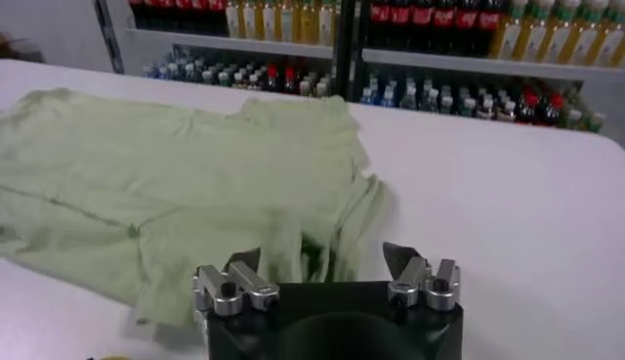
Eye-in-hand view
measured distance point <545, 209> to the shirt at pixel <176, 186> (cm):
41
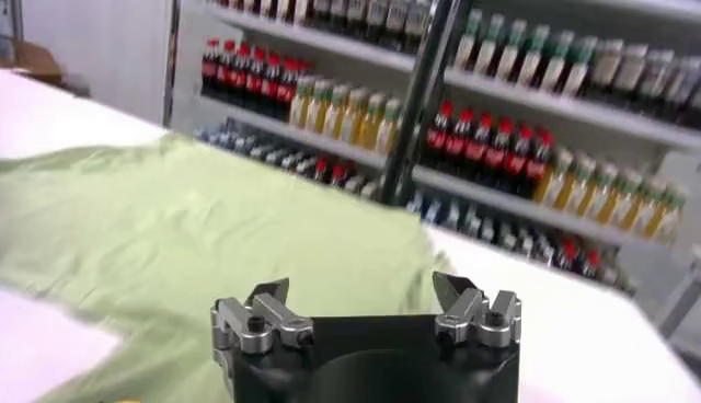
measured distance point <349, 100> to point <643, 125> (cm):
84
